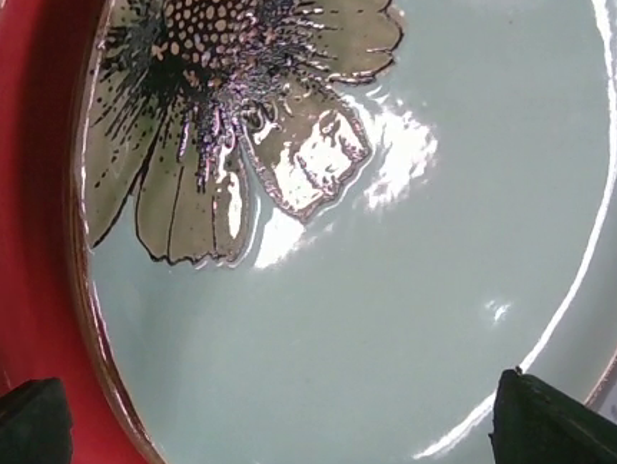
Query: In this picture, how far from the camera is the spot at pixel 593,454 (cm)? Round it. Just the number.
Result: 7
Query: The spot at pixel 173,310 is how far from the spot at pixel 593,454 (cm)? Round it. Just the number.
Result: 9
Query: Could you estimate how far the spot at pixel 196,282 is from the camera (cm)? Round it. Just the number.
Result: 13
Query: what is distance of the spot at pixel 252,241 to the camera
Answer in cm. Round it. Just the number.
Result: 14
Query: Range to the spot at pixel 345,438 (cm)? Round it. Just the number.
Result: 16
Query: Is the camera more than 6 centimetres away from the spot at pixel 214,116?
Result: Yes.
